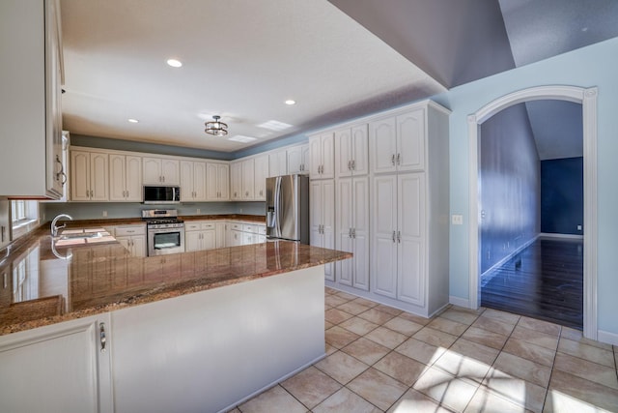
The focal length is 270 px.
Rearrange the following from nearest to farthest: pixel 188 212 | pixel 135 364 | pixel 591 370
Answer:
1. pixel 135 364
2. pixel 591 370
3. pixel 188 212

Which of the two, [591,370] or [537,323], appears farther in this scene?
[537,323]

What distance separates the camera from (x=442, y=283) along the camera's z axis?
3.30 metres

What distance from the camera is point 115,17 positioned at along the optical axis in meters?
1.90

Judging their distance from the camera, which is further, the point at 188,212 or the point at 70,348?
the point at 188,212

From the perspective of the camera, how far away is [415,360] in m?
2.25

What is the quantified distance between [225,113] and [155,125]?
1.49 m

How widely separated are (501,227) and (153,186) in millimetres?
7252

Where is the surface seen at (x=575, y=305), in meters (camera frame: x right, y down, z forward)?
(3.21, 1.19, 3.23)

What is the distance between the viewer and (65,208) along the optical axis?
5.05 meters

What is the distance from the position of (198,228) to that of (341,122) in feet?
13.0

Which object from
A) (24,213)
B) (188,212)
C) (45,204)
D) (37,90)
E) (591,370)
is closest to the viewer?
(37,90)

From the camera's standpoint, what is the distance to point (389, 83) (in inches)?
120

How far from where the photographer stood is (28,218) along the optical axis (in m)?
3.69

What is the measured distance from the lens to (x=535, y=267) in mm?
4996

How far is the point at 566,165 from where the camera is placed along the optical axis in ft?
28.1

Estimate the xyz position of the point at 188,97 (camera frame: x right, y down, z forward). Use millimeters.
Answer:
(-1499, -1360, 3336)

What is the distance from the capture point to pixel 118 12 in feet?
6.03

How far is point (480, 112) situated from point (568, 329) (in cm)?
245

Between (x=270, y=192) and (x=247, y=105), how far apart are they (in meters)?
1.63

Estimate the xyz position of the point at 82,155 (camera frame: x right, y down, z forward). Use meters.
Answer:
(-4.19, -0.95, 4.96)

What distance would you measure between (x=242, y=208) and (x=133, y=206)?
94.7 inches

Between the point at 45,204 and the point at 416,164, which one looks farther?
the point at 45,204
